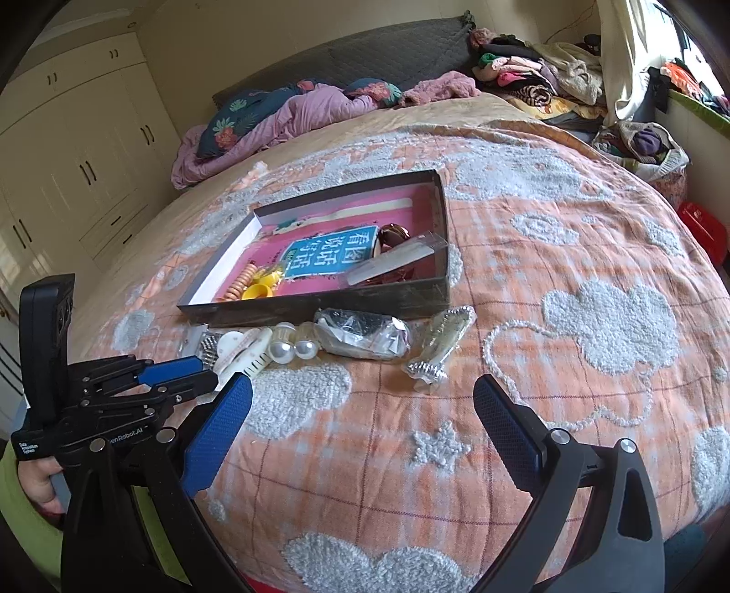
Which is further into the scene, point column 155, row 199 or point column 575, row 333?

Point column 155, row 199.

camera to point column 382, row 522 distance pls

12.5 cm.

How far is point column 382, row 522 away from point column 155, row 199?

292.3 cm.

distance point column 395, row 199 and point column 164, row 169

286.2 cm.

